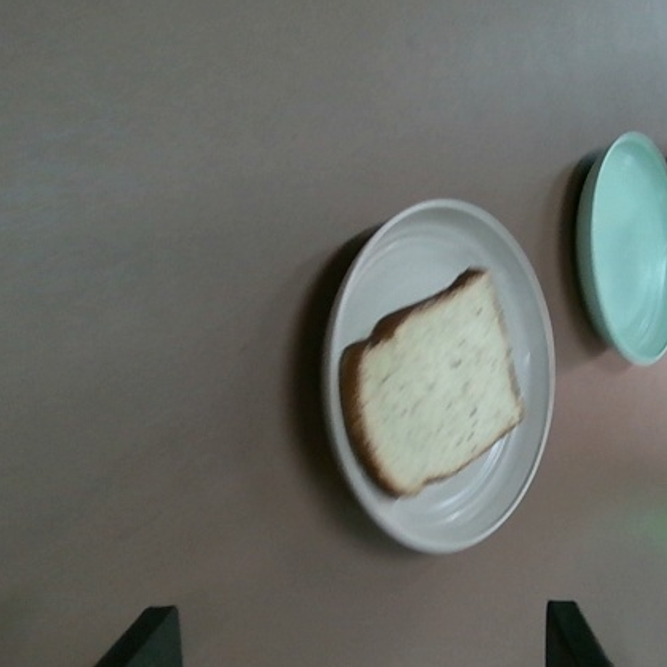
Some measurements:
The along-axis distance from the fingertips to the bread slice works out to 190 millimeters.
Relative to where the gripper currently aims, the bread slice lies 24 millimeters to the right and 38 millimeters up.
